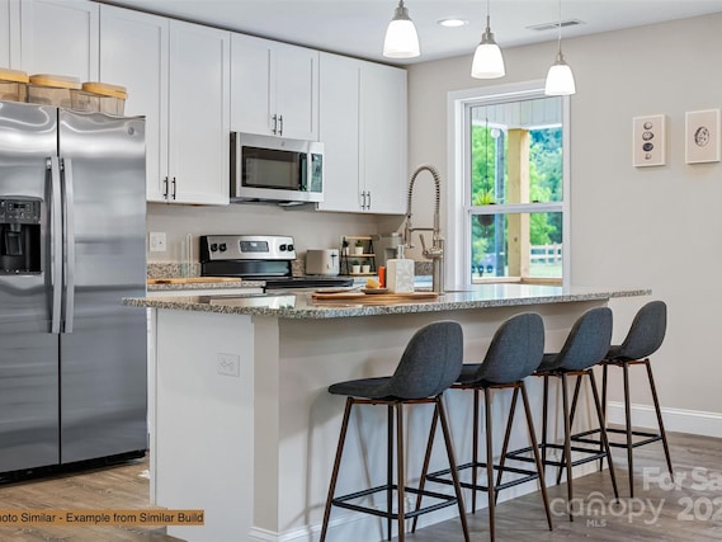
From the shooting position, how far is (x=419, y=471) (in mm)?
3829

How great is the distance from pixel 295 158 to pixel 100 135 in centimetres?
172

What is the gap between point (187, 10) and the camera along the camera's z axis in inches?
215

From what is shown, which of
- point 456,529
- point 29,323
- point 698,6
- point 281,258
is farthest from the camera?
point 281,258

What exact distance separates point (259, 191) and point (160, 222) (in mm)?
629

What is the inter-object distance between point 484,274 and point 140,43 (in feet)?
9.25

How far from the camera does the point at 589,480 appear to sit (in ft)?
14.8

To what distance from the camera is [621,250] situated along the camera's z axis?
599 centimetres

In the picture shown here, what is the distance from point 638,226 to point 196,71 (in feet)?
9.18

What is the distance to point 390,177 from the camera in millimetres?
6944

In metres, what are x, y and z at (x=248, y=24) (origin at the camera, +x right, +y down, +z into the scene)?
(-0.67, -1.46, 5.78)

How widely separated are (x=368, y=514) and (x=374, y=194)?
140 inches

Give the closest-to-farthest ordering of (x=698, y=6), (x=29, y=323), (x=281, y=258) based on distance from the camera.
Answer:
(x=29, y=323)
(x=698, y=6)
(x=281, y=258)

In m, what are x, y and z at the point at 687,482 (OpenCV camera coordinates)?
(1.48, 0.96, 4.41)

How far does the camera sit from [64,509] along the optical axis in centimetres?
399

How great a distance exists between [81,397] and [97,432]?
20 cm

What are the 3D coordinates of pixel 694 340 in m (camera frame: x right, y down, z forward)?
(1.95, 0.41, 5.67)

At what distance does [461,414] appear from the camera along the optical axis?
4.02 m

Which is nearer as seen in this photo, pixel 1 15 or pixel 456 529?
pixel 456 529

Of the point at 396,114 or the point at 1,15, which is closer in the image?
the point at 1,15

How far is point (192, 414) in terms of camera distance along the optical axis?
356 cm

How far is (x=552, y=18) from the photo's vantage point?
18.5ft

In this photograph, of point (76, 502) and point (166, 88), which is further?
point (166, 88)
